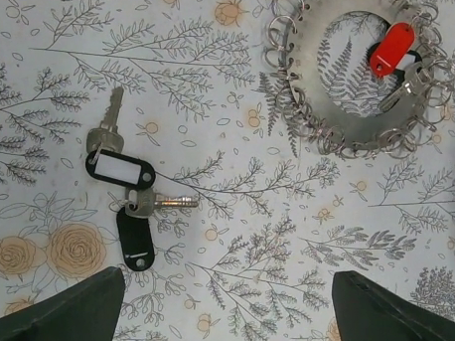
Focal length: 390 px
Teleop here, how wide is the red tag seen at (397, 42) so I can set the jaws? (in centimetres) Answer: Maybe 2.2cm.
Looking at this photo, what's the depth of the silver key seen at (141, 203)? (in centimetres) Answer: Somewhere near 27.8cm.
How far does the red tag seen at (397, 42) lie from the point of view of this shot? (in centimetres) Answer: I'd estimate 31.7cm.
